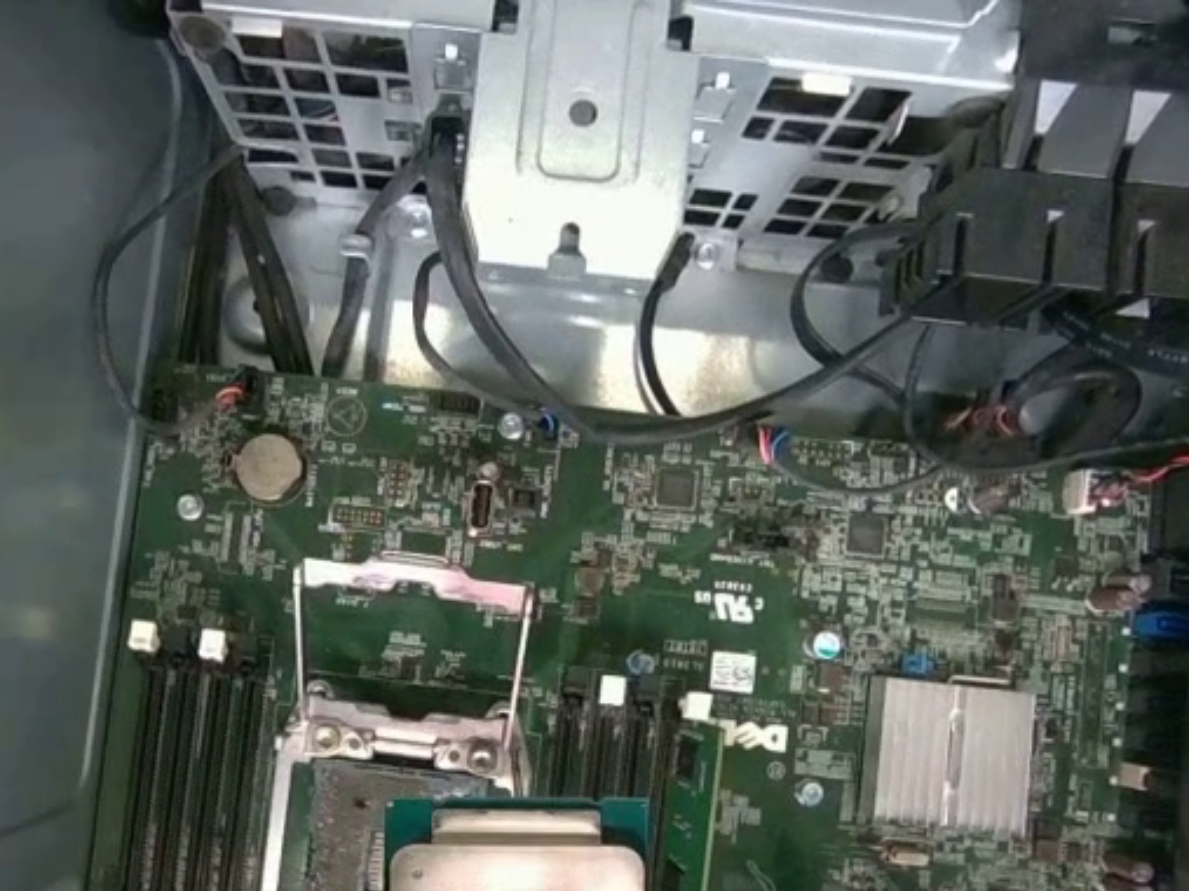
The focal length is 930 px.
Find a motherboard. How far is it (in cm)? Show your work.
Location: (857, 692)
Edges: (112, 691), (1130, 794)
Apparent span = √((1130 − 112)² + (794 − 691)²) = 1023 px
Real span ≈ 30.5 cm
Distance from the camera = focal length × real span ÷ apparent span = 930 × 30.5 ÷ 1023 = 27.7 cm
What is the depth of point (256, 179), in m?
0.293
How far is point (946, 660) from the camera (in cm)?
27.6
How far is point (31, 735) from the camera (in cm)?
23.8
